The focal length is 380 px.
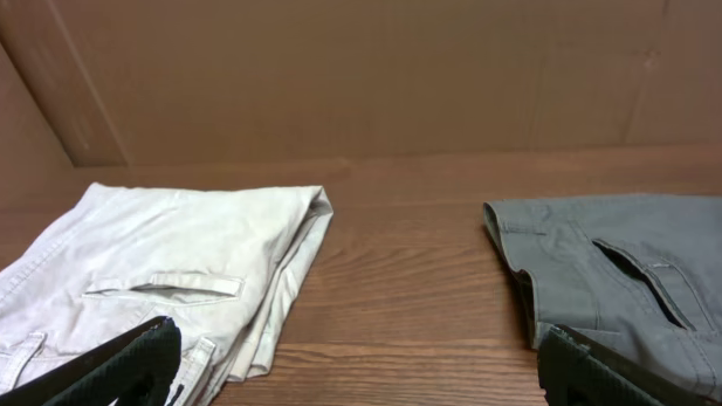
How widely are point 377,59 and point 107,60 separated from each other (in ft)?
1.31

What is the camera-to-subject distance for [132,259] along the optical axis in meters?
0.35

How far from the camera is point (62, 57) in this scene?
1.841ft

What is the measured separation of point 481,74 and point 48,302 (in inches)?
21.90

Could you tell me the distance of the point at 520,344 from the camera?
28.8 cm

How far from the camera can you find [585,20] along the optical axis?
50.0cm

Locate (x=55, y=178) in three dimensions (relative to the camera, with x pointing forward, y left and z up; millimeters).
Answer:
(629, 508, 41)

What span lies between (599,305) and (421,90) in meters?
0.40

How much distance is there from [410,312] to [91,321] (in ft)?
0.82

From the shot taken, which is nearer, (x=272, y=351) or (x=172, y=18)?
(x=272, y=351)

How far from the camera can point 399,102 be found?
1.876ft

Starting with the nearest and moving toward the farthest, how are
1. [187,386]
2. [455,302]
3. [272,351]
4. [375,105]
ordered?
[187,386] < [272,351] < [455,302] < [375,105]

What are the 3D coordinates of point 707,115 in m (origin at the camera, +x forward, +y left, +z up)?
(0.561, -0.519, 0.131)

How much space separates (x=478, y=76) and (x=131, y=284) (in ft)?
1.63

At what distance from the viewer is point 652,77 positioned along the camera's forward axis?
1.758ft

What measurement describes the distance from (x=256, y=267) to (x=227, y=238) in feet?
0.17

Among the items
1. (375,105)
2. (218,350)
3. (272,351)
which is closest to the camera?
(218,350)

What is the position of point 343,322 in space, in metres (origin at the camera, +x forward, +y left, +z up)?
(0.319, 0.015, -0.100)

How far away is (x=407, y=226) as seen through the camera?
0.44 metres

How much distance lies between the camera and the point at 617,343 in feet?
0.80

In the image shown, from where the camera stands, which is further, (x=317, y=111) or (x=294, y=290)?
(x=317, y=111)

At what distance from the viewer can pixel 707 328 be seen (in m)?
0.24
